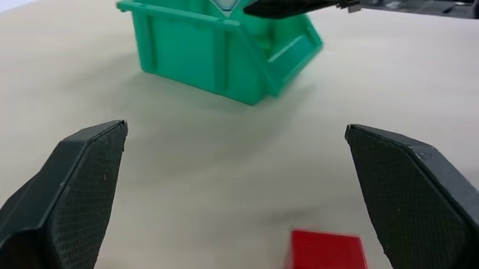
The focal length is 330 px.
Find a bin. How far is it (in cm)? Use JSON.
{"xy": [198, 41], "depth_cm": 31.4}
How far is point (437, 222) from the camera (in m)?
0.06
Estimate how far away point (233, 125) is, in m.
0.28
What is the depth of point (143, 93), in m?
0.33
